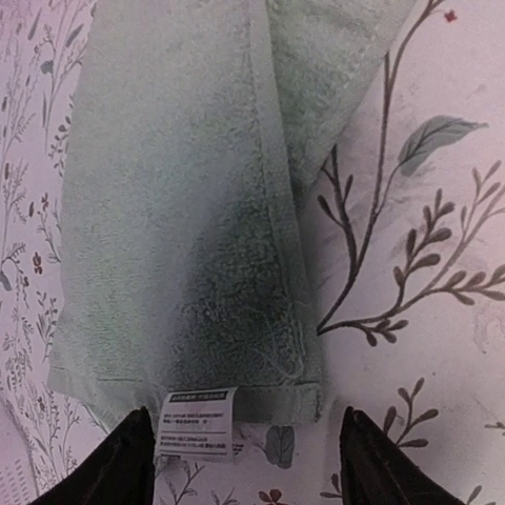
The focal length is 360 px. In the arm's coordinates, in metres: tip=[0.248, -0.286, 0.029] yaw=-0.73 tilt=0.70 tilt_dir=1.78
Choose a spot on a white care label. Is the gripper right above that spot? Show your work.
White care label: pixel (197, 418)
Where the gripper would land: (285, 398)
Error right in the picture ~ -0.026 m
Error up in the picture ~ -0.008 m
Picture right, in the arm's axes = (cos(yaw), sin(yaw)) = (cos(-0.73), sin(-0.73)) = (0.745, -0.667)
Picture up, in the arm's axes = (-sin(yaw), cos(yaw)) = (0.667, 0.745)
Move = error right * picture right + error up * picture up = -0.026 * (0.745, -0.667) + (-0.008) * (0.667, 0.745) = (-0.025, 0.011) m
Goal = tip + move = (0.248, -0.286) + (-0.025, 0.011) = (0.223, -0.275) m
Length of the move = sqrt((-0.025)**2 + 0.011**2) = 0.027 m
Lined up (within 0.02 m)? 0.027 >= 0.02, so no
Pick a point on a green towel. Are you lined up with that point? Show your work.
Green towel: pixel (187, 294)
Where the gripper would land: (285, 398)
Error right in the picture ~ -0.039 m
Error up in the picture ~ 0.033 m
Picture right, in the arm's axes = (cos(yaw), sin(yaw)) = (cos(-0.73), sin(-0.73)) = (0.745, -0.667)
Picture up, in the arm's axes = (-sin(yaw), cos(yaw)) = (0.667, 0.745)
Move = error right * picture right + error up * picture up = -0.039 * (0.745, -0.667) + 0.033 * (0.667, 0.745) = (-0.007, 0.051) m
Goal = tip + move = (0.248, -0.286) + (-0.007, 0.051) = (0.241, -0.235) m
Length of the move = sqrt((-0.007)**2 + 0.051**2) = 0.051 m
Lined up (within 0.02 m)? 0.051 >= 0.02, so no
